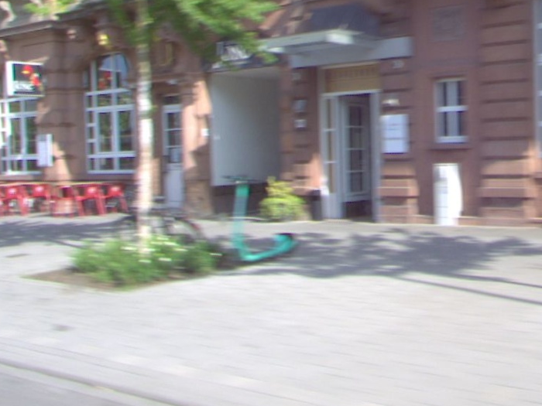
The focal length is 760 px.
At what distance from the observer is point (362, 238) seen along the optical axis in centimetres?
1207

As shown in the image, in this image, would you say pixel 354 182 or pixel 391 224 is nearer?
pixel 391 224

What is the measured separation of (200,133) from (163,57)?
6.42 ft

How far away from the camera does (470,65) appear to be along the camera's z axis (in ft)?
41.1

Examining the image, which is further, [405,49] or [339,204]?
[339,204]

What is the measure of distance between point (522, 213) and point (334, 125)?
15.1 feet

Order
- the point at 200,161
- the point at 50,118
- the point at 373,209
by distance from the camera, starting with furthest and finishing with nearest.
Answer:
the point at 50,118 > the point at 200,161 > the point at 373,209

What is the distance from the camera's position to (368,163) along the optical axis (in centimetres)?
1577

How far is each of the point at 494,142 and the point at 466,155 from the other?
2.09 feet

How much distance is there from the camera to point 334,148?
15088 mm

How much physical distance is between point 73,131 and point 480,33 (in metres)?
11.9

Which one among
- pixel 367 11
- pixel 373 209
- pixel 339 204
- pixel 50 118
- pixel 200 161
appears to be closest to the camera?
pixel 367 11

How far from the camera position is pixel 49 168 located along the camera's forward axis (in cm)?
2121

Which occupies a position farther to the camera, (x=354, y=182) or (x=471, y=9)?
(x=354, y=182)

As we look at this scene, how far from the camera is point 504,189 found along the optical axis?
12.0 metres

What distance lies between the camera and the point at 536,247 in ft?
32.3

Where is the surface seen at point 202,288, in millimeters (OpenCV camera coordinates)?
(-715, 920, 9052)

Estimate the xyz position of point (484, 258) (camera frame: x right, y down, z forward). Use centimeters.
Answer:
(269, 70, 941)

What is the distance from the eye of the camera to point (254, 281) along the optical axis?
9.27 meters

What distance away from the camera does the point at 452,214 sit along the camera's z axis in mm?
12763

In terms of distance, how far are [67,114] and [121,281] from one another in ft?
39.1

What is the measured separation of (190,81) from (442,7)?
636 cm

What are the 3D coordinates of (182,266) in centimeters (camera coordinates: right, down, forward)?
(-111, 80, 1072)
